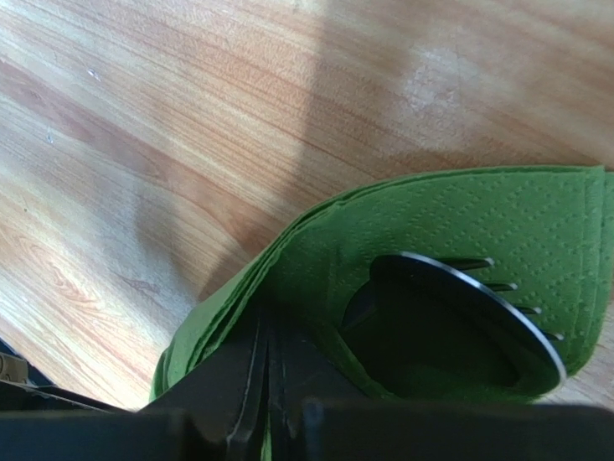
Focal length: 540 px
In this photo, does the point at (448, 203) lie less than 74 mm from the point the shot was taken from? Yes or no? no
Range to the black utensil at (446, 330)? ~110 mm
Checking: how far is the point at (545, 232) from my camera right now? ~89 mm
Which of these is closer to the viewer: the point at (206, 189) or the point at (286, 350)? the point at (286, 350)
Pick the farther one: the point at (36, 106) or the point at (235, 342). the point at (36, 106)
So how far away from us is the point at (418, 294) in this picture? ~109 mm
